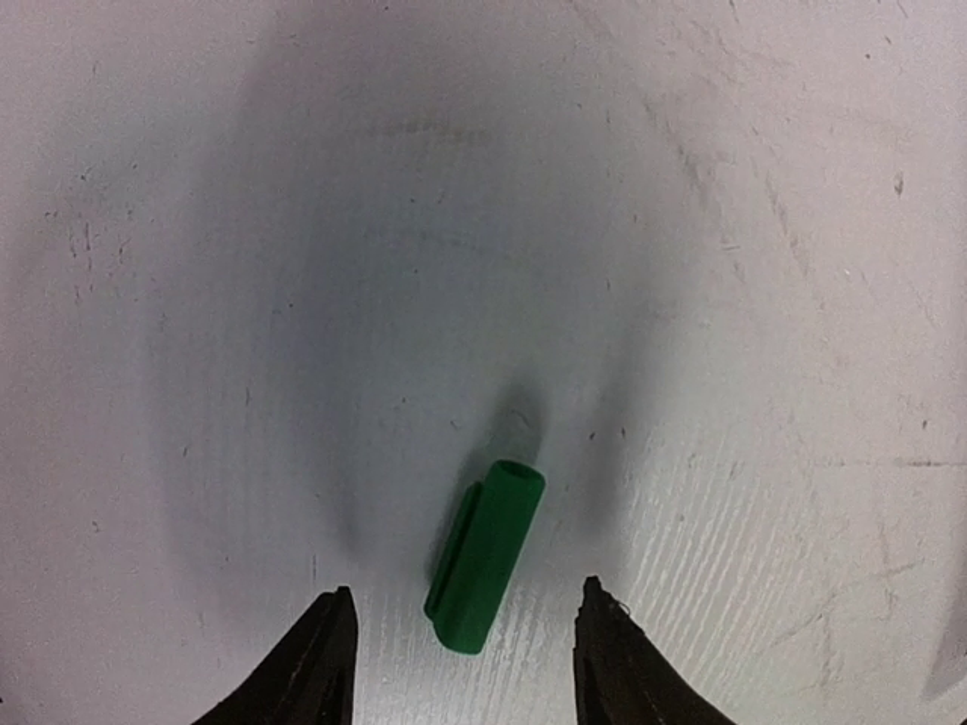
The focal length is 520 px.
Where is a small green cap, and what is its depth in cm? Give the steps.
Position in the image: (487, 556)
Edges: (446, 541), (514, 567)
Apparent size = sqrt((514 - 446)**2 + (567 - 541)**2) = 73 px
Physical size ~ 1.5 cm
Depth = focal length * physical size / apparent size = 520 * 1.5 / 73 = 10.7 cm
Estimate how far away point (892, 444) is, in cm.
10.5
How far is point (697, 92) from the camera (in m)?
0.10
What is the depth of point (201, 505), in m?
0.10
